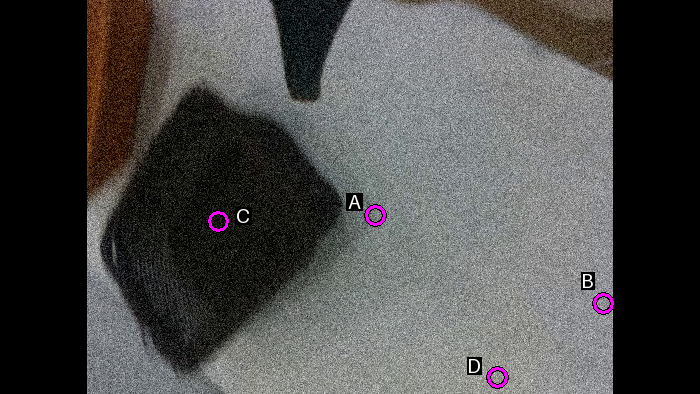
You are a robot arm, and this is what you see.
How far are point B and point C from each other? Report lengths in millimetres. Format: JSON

{"value_mm": 411}

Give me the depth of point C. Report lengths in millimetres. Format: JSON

{"value_mm": 601}

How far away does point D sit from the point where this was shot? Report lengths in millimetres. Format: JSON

{"value_mm": 493}

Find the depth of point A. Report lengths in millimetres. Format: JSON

{"value_mm": 514}

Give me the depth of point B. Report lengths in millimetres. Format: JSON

{"value_mm": 430}

